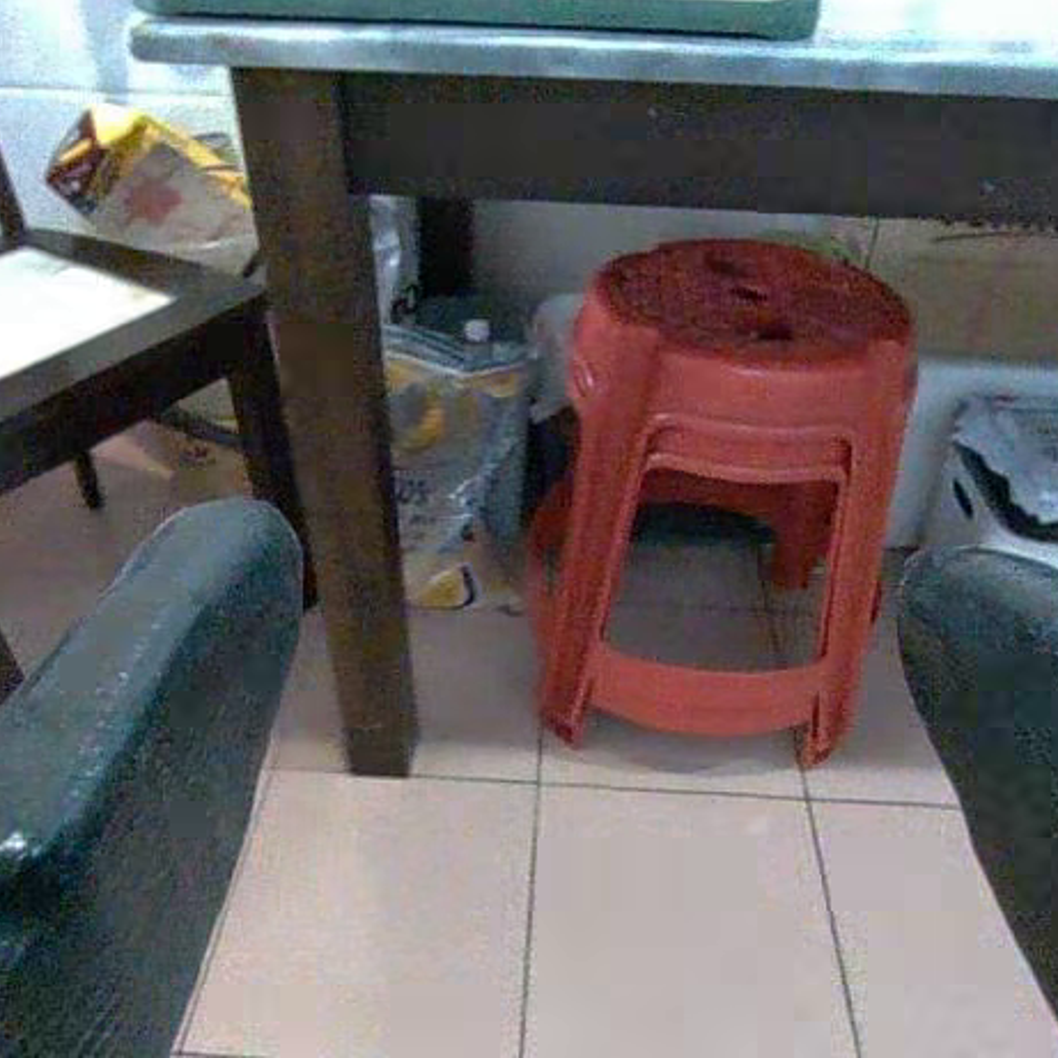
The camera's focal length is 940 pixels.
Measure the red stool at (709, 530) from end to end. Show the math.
Physical size ≈ 47.4 cm
Edge pixels: (676, 732), (758, 245)
Size in the image = √((758 - 676)² + (732 - 245)²) = 494 px
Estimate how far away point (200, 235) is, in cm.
107.4
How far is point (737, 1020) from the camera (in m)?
0.781
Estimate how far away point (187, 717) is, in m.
0.070
